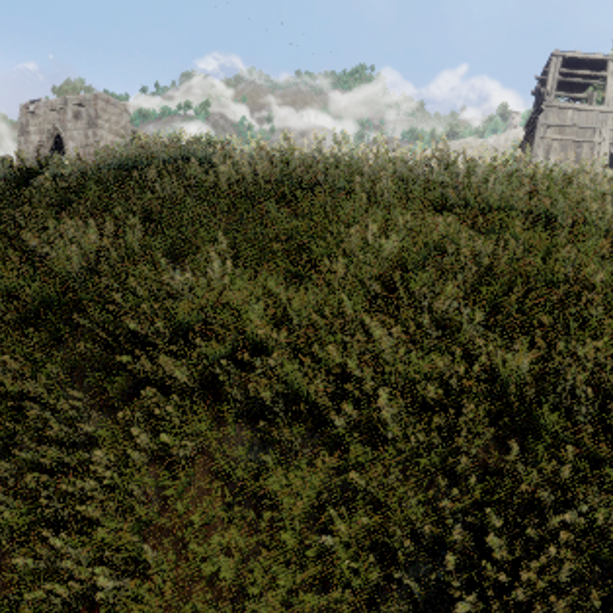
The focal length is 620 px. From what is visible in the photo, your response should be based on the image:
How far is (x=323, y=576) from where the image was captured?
1.88 meters

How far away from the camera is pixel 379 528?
1.91 m

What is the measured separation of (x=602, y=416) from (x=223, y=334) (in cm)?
141

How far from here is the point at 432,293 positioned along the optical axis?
233 centimetres

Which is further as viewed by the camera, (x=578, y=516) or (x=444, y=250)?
(x=444, y=250)

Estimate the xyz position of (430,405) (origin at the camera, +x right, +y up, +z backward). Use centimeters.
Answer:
(42, -34, -211)

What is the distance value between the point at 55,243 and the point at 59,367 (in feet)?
2.21

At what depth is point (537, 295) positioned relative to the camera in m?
2.20

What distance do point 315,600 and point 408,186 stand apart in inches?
83.1

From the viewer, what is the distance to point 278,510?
6.77 feet

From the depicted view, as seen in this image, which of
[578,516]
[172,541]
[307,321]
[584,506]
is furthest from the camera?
[307,321]

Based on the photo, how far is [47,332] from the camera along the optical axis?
2.90m

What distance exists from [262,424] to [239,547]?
0.43 meters

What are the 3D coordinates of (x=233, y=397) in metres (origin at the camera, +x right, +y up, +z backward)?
(-0.27, -0.34, -2.27)

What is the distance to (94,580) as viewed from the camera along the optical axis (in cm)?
193

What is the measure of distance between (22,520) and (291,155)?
2.25 meters

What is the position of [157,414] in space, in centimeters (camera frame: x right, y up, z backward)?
(-61, -45, -252)

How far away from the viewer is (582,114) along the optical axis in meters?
30.7

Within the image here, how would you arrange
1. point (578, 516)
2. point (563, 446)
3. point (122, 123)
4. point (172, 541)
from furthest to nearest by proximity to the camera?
point (122, 123), point (172, 541), point (563, 446), point (578, 516)

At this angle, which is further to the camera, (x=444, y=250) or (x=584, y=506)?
(x=444, y=250)

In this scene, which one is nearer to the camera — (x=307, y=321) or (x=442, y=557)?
(x=442, y=557)

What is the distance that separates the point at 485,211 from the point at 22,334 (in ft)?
7.21

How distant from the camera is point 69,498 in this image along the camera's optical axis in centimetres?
242
